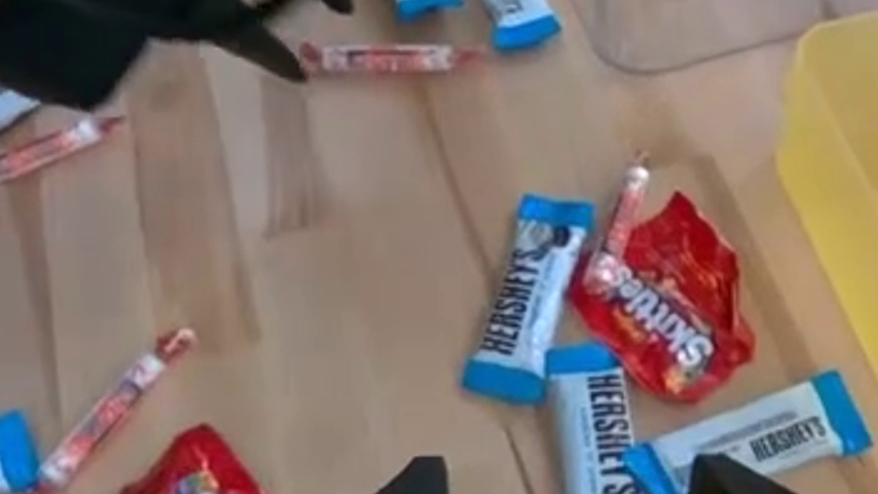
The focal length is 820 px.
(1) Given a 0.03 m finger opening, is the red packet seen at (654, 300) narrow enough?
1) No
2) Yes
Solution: 1
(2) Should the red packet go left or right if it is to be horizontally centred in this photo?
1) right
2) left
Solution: 2
